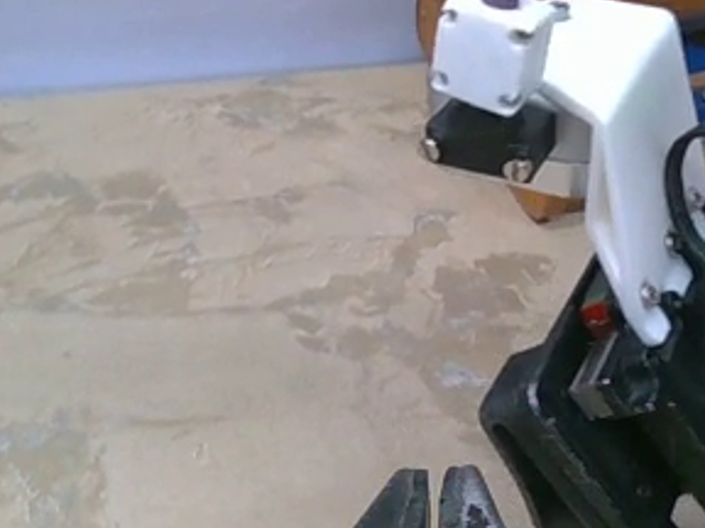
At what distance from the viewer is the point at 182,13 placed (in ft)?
1.811

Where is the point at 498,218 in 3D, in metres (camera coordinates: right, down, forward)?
(0.071, -0.022, 0.462)

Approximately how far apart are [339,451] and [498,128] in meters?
0.190

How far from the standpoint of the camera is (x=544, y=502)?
20.9 centimetres

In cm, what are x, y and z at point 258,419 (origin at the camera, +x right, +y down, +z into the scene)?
(-3.5, 5.9, 36.4)

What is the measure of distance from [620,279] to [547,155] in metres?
0.030

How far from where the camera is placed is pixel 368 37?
23.02 inches

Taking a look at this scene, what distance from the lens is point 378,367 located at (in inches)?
15.19

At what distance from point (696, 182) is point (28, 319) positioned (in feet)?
0.928

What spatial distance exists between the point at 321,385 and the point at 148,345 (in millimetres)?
71

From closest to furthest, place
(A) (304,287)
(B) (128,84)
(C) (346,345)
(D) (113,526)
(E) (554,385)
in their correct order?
(E) (554,385), (D) (113,526), (C) (346,345), (A) (304,287), (B) (128,84)

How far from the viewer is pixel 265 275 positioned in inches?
16.73

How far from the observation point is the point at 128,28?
1.802 feet

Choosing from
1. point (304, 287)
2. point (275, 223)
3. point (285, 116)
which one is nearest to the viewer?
point (304, 287)

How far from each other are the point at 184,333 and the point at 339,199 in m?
0.111

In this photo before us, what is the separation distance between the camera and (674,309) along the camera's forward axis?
196 millimetres

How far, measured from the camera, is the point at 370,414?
367 millimetres

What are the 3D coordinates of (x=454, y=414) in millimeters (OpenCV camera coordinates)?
(40, 59, 368)

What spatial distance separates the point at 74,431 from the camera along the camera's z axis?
358 millimetres

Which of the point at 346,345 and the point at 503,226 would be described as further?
the point at 503,226

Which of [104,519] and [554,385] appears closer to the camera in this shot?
[554,385]

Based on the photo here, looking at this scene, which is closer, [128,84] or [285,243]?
[285,243]

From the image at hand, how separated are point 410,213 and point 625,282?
0.901 feet
